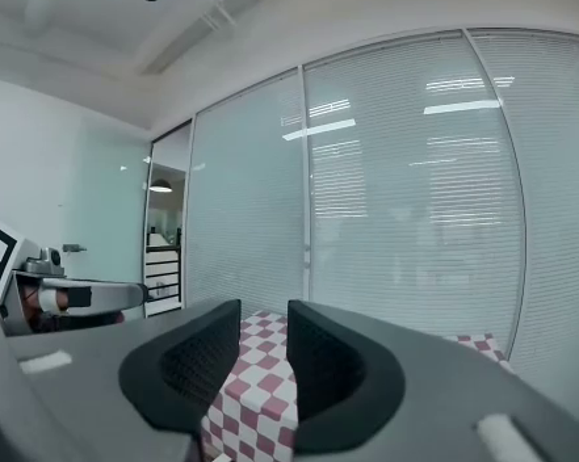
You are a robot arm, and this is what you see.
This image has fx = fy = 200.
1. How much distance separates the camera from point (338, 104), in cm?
approx. 114.8 centimeters
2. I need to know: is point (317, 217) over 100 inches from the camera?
no
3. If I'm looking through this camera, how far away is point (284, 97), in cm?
approx. 132.9 centimeters
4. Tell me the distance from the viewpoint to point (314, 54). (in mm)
approx. 1191 millimeters
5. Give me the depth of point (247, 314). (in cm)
approx. 146.3 centimeters
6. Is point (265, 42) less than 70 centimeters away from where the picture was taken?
no
